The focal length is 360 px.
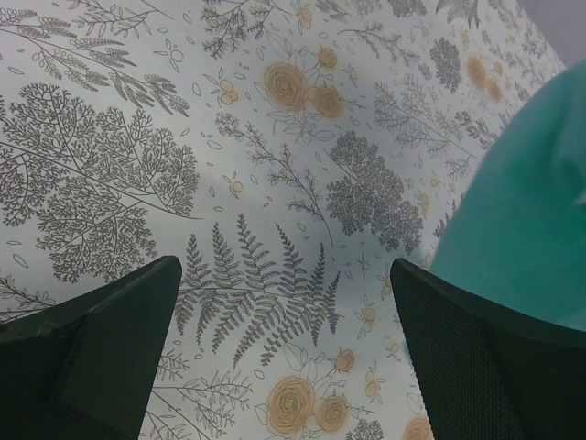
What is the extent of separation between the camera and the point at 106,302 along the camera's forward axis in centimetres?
9.4

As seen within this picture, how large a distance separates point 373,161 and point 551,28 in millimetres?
470

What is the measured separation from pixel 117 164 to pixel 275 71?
13.9 centimetres

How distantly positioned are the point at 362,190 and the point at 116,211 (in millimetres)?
196

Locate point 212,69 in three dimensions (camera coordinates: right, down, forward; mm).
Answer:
(-50, -107, 247)

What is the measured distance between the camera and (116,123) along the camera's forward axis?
21.1 cm

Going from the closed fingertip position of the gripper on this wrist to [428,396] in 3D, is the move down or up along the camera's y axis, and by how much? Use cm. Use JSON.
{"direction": "down", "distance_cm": 3.5}

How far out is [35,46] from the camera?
0.632 feet

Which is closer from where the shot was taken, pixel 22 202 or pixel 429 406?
pixel 429 406

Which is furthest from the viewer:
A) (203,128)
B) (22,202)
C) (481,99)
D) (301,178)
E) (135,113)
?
(481,99)

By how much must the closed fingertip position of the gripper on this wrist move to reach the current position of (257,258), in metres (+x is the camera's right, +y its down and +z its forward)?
(-0.018, 0.007, 0.103)

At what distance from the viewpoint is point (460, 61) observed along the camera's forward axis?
415mm

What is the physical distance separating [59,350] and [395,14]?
1.324 ft

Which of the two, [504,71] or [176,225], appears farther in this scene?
[504,71]

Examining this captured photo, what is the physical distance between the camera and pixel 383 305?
0.312m

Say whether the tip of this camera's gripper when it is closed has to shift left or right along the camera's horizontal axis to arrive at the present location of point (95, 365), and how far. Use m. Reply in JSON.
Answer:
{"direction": "left", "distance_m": 0.045}

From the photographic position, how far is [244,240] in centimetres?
24.8

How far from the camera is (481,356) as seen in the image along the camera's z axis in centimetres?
7.9

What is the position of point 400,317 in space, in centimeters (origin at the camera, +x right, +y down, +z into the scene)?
(4.3, 3.6, 13.6)

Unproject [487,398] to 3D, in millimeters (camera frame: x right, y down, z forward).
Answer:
(44, 38, 77)

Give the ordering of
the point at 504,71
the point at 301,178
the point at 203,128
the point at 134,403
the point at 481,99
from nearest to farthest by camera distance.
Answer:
the point at 134,403, the point at 203,128, the point at 301,178, the point at 481,99, the point at 504,71

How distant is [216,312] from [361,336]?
12.9cm

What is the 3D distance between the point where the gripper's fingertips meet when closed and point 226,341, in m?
0.110

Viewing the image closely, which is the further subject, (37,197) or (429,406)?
(37,197)

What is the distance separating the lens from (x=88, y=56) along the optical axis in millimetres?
206

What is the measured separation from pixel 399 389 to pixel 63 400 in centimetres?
30.1

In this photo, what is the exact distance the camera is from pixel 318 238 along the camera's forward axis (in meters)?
0.281
